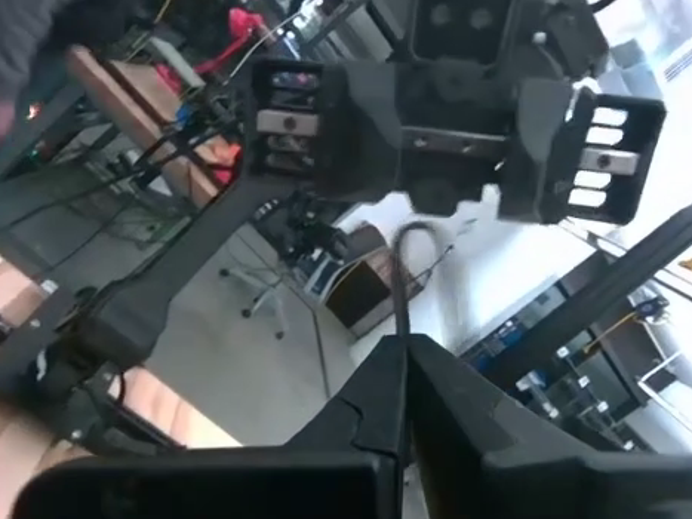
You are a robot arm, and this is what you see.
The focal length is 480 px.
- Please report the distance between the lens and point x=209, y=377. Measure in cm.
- 253.3 cm
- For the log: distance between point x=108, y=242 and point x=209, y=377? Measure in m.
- 0.841 m
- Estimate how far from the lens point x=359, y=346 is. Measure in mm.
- 4967 mm
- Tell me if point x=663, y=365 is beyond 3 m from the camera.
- yes
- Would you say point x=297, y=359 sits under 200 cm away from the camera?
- no
